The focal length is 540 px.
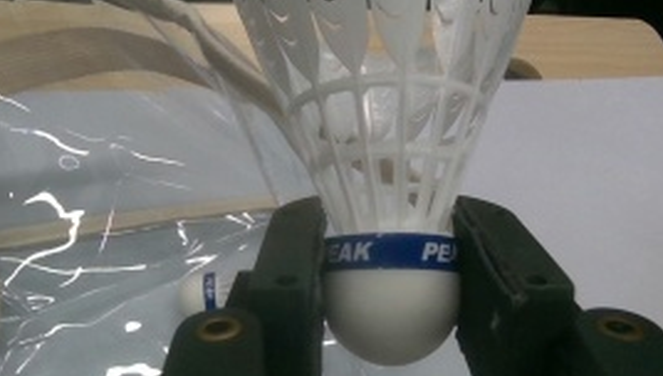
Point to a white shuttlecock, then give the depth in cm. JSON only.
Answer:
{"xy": [389, 137], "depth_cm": 9.2}

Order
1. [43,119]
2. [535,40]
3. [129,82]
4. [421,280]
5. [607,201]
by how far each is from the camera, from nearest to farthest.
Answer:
[421,280], [43,119], [129,82], [607,201], [535,40]

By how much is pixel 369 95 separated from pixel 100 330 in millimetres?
258

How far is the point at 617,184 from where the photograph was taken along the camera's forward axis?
476 millimetres

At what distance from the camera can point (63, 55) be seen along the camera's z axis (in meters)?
0.261

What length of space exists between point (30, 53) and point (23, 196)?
98mm

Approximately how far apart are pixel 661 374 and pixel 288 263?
51mm

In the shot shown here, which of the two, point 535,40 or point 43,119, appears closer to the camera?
point 43,119

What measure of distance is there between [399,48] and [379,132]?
14 mm

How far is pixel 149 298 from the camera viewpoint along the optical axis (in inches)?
12.07

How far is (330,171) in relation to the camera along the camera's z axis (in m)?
0.095

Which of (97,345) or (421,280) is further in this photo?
(97,345)

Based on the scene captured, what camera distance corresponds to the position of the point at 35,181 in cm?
32.0

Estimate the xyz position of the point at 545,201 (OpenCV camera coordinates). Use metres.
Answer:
(0.176, 0.011, 0.438)

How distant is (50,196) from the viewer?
0.318m

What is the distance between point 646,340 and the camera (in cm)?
6.7

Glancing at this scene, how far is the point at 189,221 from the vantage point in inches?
13.20

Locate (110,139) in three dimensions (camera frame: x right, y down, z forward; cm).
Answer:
(-14.2, -3.1, 34.6)
